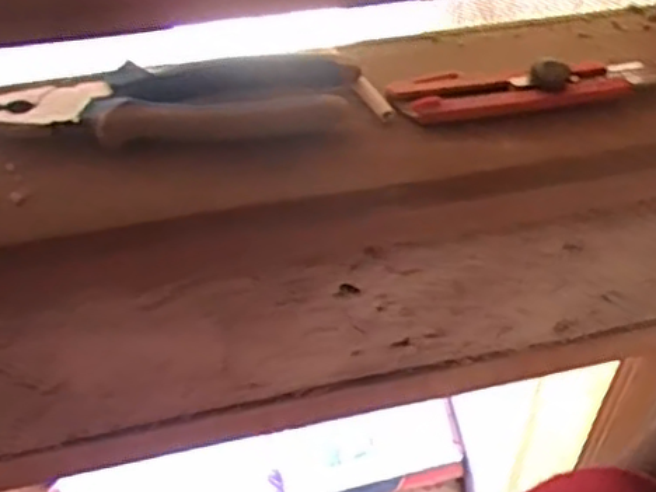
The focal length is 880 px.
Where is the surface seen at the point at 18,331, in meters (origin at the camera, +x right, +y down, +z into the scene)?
(-0.164, 0.047, 0.504)

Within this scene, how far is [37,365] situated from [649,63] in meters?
0.395

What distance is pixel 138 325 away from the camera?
51.4cm

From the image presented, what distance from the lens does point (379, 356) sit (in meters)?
0.597

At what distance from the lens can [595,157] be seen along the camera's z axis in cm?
49.3

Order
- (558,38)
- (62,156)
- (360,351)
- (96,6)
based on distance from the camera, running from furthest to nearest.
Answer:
(360,351) > (558,38) > (62,156) > (96,6)

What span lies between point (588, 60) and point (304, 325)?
0.758ft

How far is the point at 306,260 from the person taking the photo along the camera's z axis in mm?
498

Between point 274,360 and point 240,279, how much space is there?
0.088m

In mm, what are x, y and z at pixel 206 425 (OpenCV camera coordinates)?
(-81, 122, 613)

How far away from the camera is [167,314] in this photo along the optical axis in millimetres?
512

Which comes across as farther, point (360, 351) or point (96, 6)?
point (360, 351)

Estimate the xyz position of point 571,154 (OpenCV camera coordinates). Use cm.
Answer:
(13.9, -5.2, 49.6)

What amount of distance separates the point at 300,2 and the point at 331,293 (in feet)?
0.568

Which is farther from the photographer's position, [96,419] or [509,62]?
[96,419]

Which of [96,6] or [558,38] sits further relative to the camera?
[558,38]

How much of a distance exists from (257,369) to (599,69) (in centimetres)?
27.9

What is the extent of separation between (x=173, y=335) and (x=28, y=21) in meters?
0.206

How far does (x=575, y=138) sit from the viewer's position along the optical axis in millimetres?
495

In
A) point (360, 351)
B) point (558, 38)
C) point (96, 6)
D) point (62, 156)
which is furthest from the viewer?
point (360, 351)

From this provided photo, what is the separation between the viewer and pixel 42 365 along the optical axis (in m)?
0.530

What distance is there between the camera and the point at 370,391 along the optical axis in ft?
2.062

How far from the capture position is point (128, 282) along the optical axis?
1.567 feet
